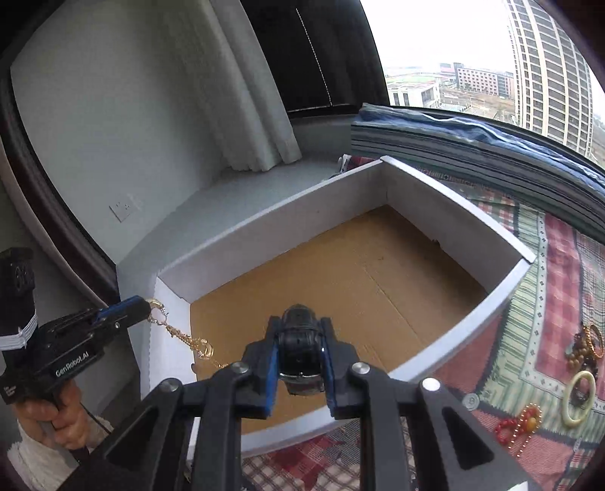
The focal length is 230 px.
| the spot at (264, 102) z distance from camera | 599mm. |
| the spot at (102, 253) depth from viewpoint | 666mm. |
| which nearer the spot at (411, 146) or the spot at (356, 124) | The spot at (411, 146). |
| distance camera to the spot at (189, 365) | 302mm. |
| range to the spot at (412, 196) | 344mm. |
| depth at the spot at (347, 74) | 552mm. |
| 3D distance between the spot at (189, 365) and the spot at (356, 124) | 674mm. |
